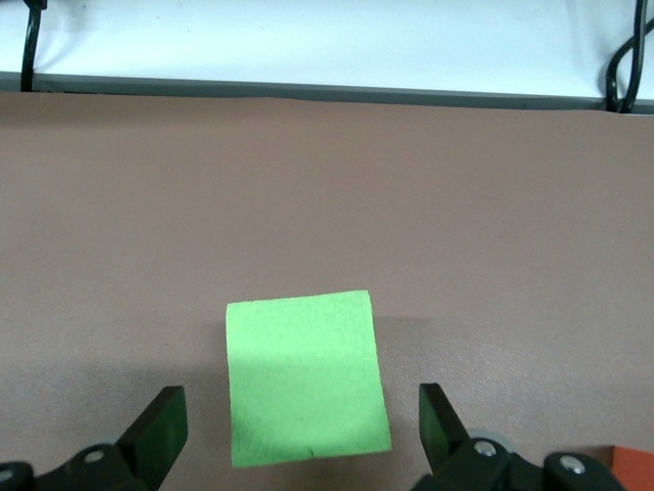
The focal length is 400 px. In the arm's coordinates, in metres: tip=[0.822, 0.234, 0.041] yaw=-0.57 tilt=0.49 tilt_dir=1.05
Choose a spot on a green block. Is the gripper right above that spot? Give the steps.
Green block: pixel (305, 381)
Where the gripper would land: (303, 391)
Gap right in the image: about 0.001 m
Gap up in the image: about 0.003 m
Image right, in the arm's axes = (cos(yaw), sin(yaw)) = (cos(-0.57), sin(-0.57)) = (0.842, -0.540)
Image up, in the arm's axes = (-sin(yaw), cos(yaw)) = (0.540, 0.842)
Move = gap right * image right + gap up * image up = 0.001 * (0.842, -0.540) + 0.003 * (0.540, 0.842) = (0.002, 0.002) m
Target = tip + move = (0.822, 0.234) + (0.002, 0.002) = (0.824, 0.236) m
Distance to move = sqrt(0.002^2 + 0.002^2) = 0.003 m
Lined up (within 0.02 m)? 0.003 < 0.02, so yes
